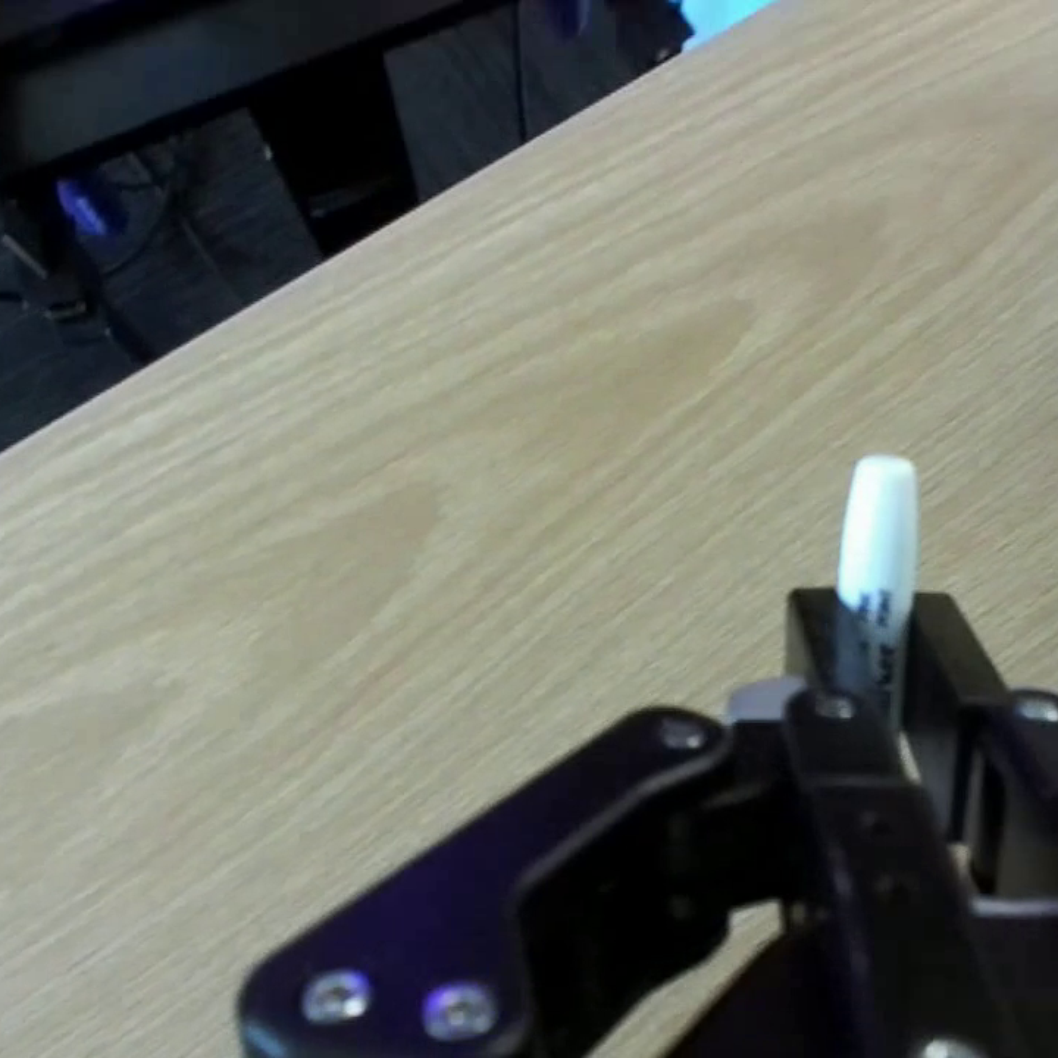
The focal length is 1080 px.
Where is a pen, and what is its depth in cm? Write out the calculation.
Position in the image: (879, 512)
Edges: (836, 584), (913, 593)
Apparent size = √((913 - 836)² + (593 - 584)²) = 78 px
Real size ≈ 1.2 cm
Depth = focal length · real size / apparent size = 1080 · 1.2 / 78 = 16.6 cm
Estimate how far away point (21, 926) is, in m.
0.332
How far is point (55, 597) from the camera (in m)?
0.343
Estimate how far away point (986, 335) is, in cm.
39.4
